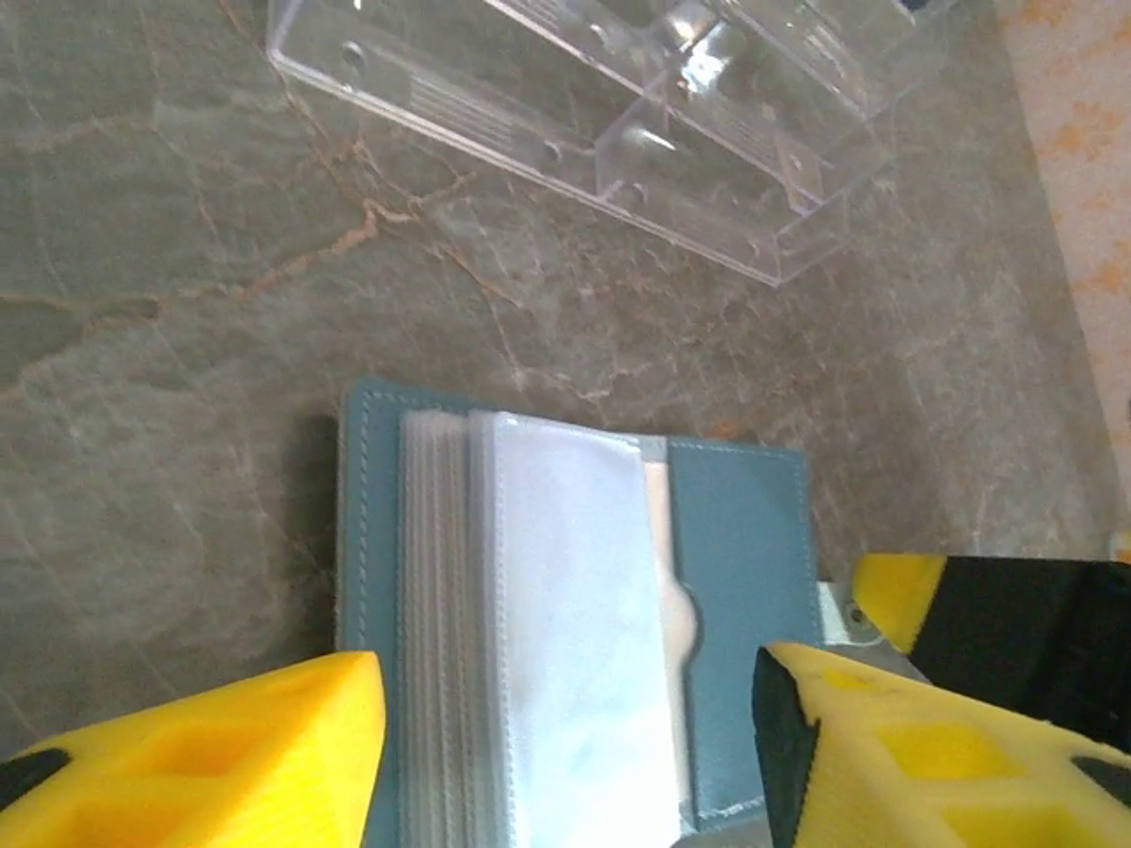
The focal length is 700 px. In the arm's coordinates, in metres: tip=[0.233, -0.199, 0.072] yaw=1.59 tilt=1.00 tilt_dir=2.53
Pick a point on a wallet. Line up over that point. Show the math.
Wallet: at (568, 592)
Where the gripper would land: (380, 671)
Gap right in the picture ~ 0.034 m
Gap up in the picture ~ 0.015 m
Picture right, in the arm's axes = (cos(yaw), sin(yaw)) = (cos(1.59), sin(1.59)) = (-0.019, 1.000)
Picture up, in the arm's axes = (-sin(yaw), cos(yaw)) = (-1.000, -0.019)
Move = gap right * picture right + gap up * picture up = 0.034 * (-0.019, 1.000) + 0.015 * (-1.000, -0.019) = (-0.016, 0.034) m
New position = tip + move = (0.233, -0.199) + (-0.016, 0.034) = (0.217, -0.165) m
Length of the move = sqrt((-0.016)**2 + 0.034**2) = 0.038 m
Lined up to begin with (within 0.02 m)? 0.038 >= 0.02, so no
